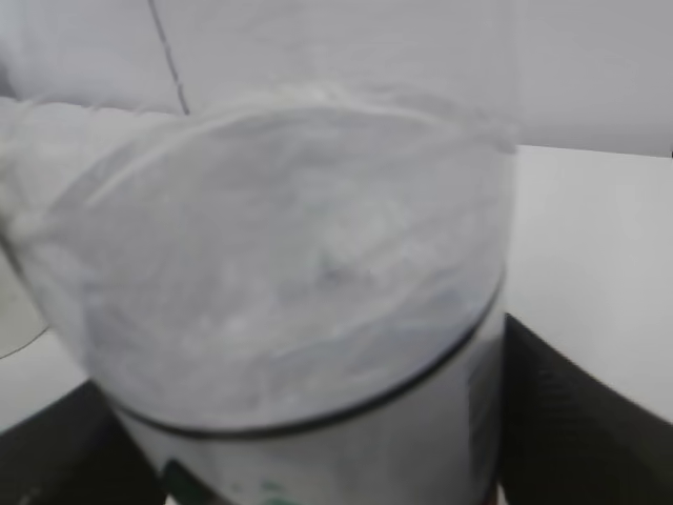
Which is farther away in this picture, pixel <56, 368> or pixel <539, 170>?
pixel <539, 170>
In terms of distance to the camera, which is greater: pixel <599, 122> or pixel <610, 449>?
pixel <599, 122>
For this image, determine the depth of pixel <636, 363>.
0.206 m
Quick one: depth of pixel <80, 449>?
0.068 m
